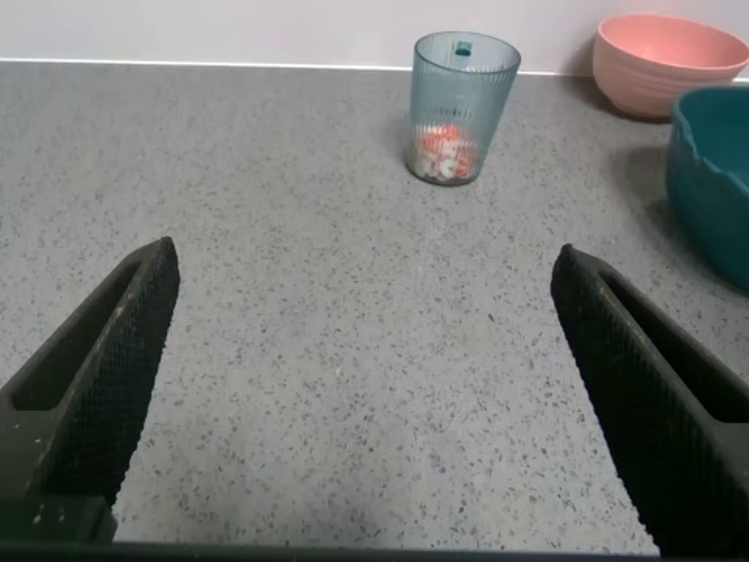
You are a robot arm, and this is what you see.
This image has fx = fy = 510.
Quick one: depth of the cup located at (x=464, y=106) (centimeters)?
About 40.8 cm.
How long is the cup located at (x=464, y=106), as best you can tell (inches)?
Around 5.4 in long.
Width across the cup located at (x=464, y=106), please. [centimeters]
Just about 7.6 cm.
